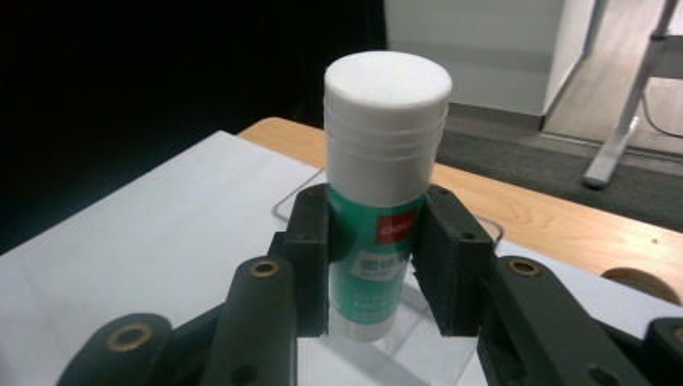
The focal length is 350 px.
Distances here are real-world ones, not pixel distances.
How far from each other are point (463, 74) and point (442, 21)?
238 mm

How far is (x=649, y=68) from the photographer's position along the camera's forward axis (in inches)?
44.59

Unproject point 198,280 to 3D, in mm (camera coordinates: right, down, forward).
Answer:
(-133, 83, 328)

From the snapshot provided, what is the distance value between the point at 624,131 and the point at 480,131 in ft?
1.670

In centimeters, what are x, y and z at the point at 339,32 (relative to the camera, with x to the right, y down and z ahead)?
(-0.6, -56.2, 122.8)

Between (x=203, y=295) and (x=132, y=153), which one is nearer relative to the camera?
(x=203, y=295)

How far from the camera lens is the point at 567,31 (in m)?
1.343

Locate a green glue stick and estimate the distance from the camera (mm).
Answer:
[379, 224], 84 mm

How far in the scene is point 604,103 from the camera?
1.548 m

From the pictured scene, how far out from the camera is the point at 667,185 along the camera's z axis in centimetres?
115.4

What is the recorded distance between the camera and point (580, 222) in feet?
1.077

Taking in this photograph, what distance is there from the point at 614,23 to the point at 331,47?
2084 millimetres

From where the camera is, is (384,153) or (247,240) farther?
(247,240)

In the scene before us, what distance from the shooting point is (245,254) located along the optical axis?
1.129ft

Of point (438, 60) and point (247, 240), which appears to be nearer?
point (247, 240)

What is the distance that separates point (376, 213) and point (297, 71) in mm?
1384

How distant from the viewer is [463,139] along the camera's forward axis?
1538 millimetres

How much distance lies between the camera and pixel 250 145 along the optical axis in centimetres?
51.2
